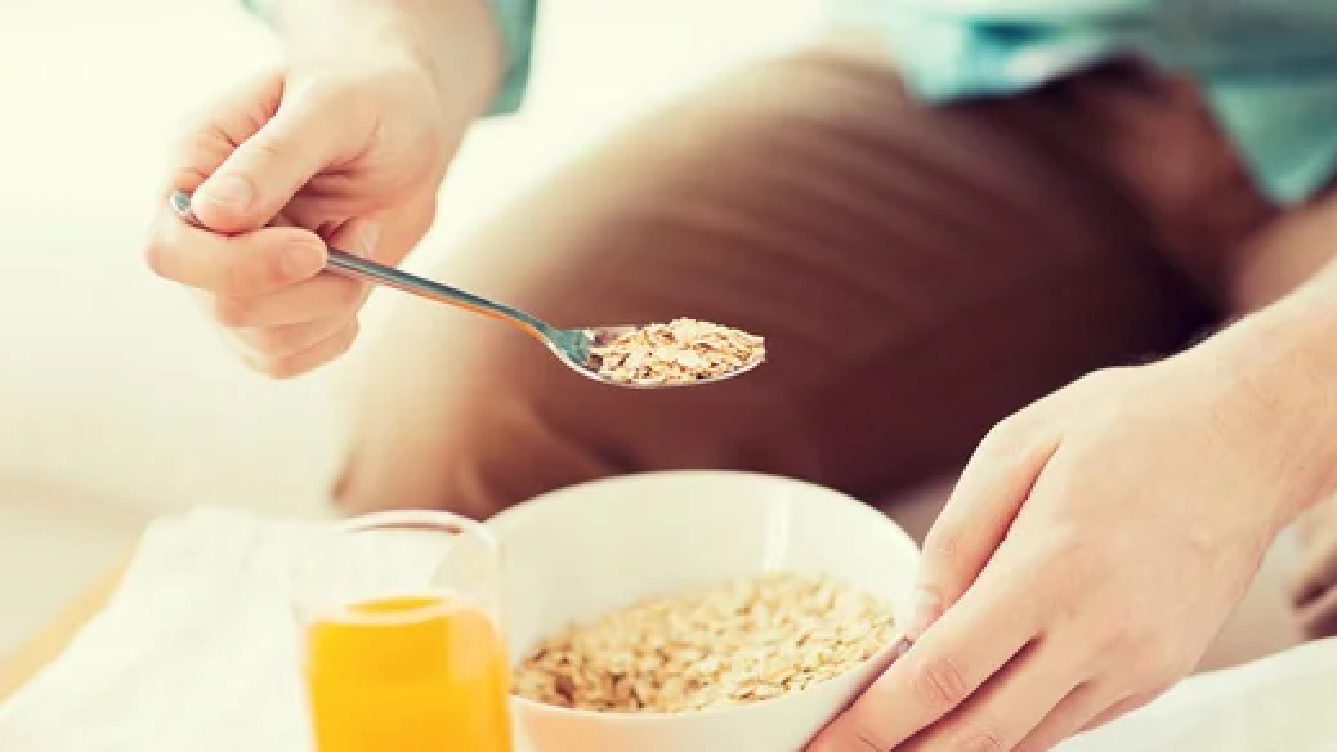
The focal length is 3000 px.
Please estimate how far the white ceramic bowl at (665, 560) lies from the metal spoon at (480, 305).
[a] 1.8 cm
[b] 3.4 cm
[c] 12.9 cm
[d] 6.6 cm
c

Depth of the spoon handle at (395, 279) from the viewer?
[a] 87.9 cm
[b] 350.3 cm
[c] 175.4 cm
a

camera to pixel (161, 562) distance pls
[a] 188.1 cm
[b] 104.2 cm
[c] 57.7 cm
b

Of the two, pixel (544, 431) and the white ceramic bowl at (665, 560), which one is farther back?
[a] the white ceramic bowl at (665, 560)
[b] pixel (544, 431)
b

